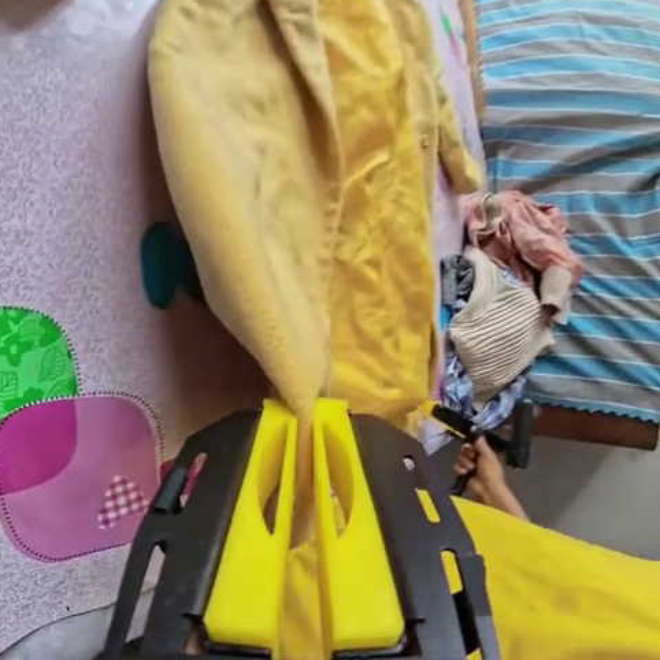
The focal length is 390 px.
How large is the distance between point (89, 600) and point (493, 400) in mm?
930

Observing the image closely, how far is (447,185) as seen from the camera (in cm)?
86.2

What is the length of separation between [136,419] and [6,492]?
10.4cm

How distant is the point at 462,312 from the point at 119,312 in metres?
0.72

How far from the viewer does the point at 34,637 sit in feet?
0.50

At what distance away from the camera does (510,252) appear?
3.071 ft

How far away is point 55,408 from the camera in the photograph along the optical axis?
0.20 meters

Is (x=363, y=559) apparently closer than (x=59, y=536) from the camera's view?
Yes

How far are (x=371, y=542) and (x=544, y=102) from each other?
1380 mm

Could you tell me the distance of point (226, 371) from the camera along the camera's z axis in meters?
0.32

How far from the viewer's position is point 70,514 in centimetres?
19.7

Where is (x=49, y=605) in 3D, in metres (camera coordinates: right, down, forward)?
(-0.189, 0.178, 0.168)

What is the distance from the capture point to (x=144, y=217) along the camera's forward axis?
10.18 inches

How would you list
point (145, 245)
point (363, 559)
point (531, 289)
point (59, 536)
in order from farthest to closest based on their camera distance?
point (531, 289) > point (145, 245) > point (59, 536) > point (363, 559)

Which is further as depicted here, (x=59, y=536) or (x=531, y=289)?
(x=531, y=289)

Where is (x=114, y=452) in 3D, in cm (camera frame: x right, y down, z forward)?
(-14.9, 8.0, 22.9)

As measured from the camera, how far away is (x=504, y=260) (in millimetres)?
942

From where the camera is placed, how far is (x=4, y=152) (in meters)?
0.17

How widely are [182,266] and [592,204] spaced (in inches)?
48.85

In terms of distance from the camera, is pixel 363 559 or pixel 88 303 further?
pixel 88 303

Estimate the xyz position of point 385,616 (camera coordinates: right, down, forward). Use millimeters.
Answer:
(11, 50, 56)

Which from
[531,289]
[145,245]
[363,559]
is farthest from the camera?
[531,289]
